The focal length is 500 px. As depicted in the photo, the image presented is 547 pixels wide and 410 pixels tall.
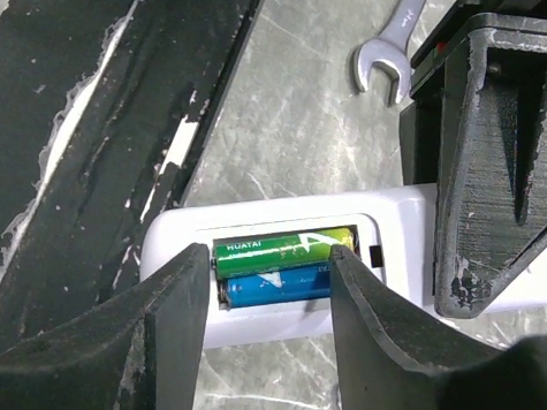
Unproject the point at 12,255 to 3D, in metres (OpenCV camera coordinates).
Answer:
(-0.127, 0.024, 0.246)

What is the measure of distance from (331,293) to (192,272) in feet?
0.143

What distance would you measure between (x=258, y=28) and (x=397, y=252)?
0.222 metres

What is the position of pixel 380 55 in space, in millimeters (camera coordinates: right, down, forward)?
(77, -107, 354)

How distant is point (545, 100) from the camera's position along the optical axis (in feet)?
0.459

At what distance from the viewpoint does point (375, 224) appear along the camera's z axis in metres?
0.154

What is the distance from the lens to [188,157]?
294 mm

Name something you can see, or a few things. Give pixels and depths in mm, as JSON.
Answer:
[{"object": "blue battery", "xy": [278, 286], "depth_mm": 150}, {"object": "wrench", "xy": [412, 6], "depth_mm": 376}, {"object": "green battery", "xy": [285, 245], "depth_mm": 149}, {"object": "remote control", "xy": [278, 325], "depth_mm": 152}]

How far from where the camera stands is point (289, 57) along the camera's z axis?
332 millimetres

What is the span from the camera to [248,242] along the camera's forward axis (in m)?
0.151

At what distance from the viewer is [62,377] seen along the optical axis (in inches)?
2.13

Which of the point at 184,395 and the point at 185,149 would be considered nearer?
the point at 184,395

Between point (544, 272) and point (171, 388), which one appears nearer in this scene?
point (171, 388)

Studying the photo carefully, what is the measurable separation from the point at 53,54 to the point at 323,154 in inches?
6.71

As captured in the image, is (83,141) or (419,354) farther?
(83,141)

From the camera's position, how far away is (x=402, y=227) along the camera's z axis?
15.4 cm

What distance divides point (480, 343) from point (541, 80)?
97 millimetres

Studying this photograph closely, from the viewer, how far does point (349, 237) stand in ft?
0.500
